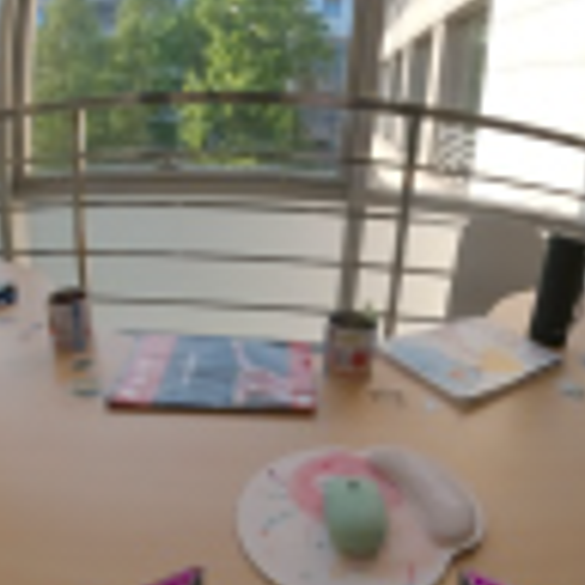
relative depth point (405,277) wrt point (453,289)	0.5 meters
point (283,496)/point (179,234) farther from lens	point (179,234)
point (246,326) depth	2.3 meters
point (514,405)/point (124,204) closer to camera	point (514,405)
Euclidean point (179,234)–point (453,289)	1.1 meters
